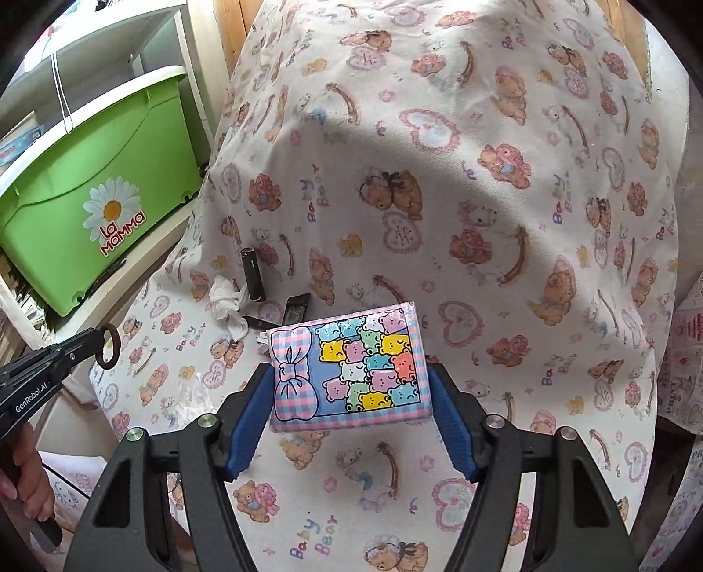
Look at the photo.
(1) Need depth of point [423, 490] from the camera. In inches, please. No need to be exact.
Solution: I'd estimate 5 inches.
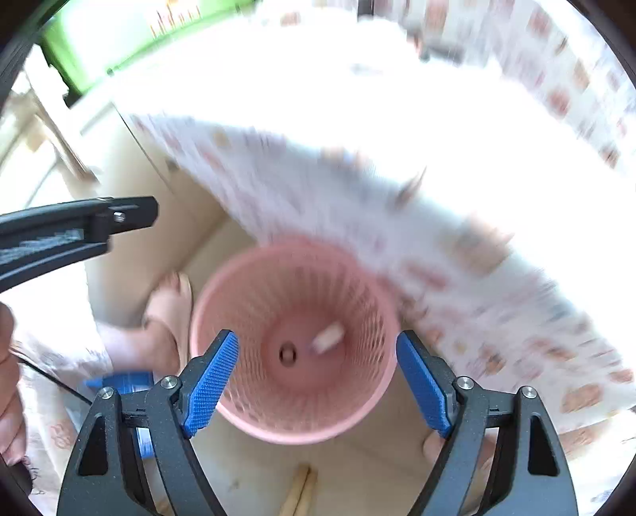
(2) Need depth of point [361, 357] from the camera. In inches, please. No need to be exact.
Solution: I'd estimate 14 inches.
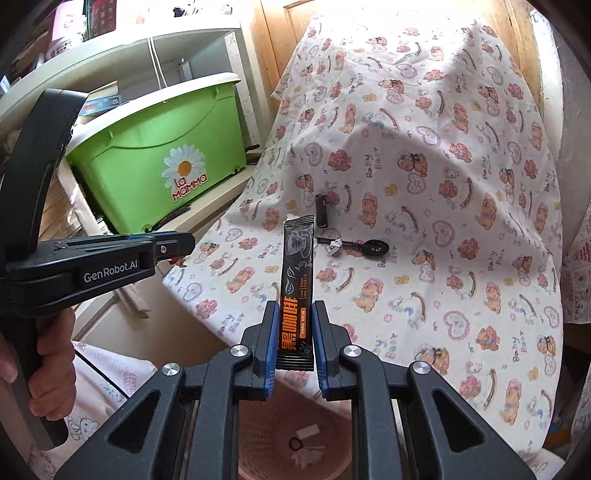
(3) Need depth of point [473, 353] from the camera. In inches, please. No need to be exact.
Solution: I'd estimate 6 inches.
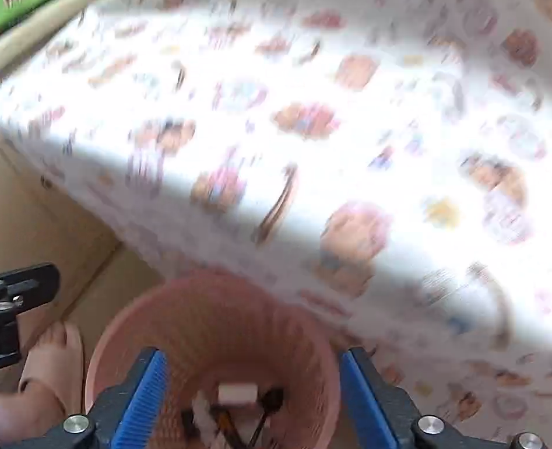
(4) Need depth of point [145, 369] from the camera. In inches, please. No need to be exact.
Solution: I'd estimate 4 inches.
